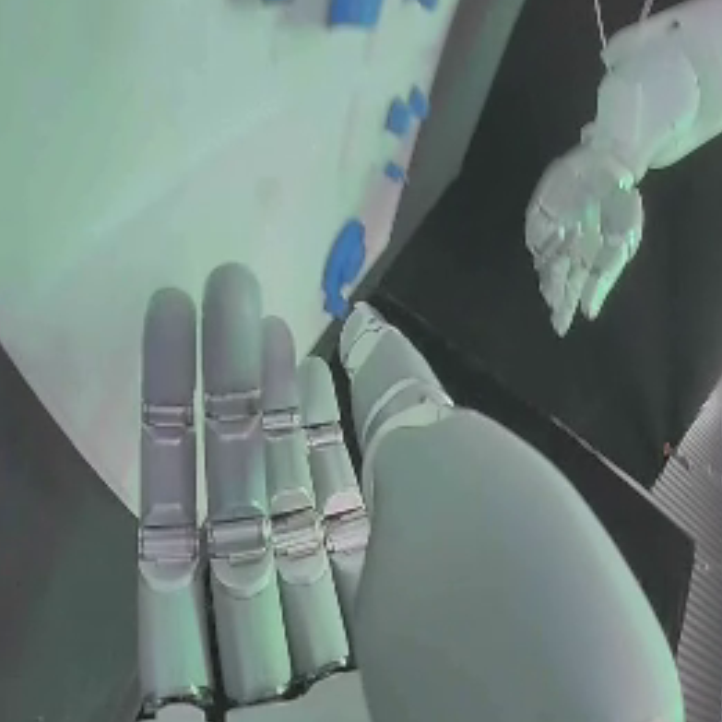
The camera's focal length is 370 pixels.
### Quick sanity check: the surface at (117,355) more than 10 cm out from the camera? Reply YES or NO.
YES

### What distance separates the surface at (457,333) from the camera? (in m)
1.084 m

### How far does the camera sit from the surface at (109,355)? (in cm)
12.8 cm

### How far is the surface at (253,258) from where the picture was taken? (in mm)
202 mm

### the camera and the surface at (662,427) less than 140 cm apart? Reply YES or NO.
YES

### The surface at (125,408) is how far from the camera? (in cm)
14.8 cm

